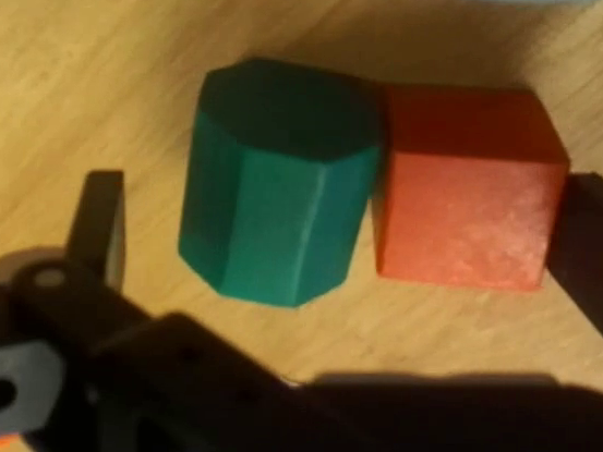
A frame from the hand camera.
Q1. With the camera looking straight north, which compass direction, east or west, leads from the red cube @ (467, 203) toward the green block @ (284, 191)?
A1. west

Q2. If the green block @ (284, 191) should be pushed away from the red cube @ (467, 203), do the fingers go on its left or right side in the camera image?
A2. right

